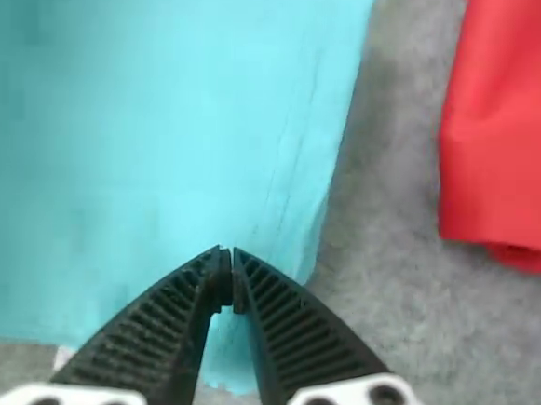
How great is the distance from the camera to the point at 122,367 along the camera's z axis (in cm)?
8.3

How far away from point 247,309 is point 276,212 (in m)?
0.050

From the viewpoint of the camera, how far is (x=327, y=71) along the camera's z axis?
0.153m

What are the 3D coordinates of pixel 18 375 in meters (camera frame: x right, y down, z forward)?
(-0.098, 0.067, 0.161)

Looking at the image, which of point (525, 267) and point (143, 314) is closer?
point (143, 314)

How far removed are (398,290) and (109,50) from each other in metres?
0.137

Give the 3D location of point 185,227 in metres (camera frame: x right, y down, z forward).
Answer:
(-0.031, 0.009, 0.156)

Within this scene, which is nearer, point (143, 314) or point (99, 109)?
point (143, 314)

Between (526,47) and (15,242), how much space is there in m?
0.189

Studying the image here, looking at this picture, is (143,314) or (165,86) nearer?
(143,314)

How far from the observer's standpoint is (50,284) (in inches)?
6.12

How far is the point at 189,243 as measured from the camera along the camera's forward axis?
15.6 centimetres

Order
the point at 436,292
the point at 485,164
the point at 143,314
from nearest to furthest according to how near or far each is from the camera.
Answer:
1. the point at 143,314
2. the point at 485,164
3. the point at 436,292

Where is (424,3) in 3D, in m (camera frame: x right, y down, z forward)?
(0.054, -0.070, 0.153)

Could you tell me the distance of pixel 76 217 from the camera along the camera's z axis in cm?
15.5

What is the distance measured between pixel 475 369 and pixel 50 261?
6.46 inches

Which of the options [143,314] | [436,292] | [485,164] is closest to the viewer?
[143,314]

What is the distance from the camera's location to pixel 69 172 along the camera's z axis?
0.155m

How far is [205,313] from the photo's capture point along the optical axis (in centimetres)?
11.3

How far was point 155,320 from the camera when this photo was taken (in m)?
0.096

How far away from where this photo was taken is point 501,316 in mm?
161

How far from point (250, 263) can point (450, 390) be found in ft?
0.323

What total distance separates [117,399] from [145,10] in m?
0.131
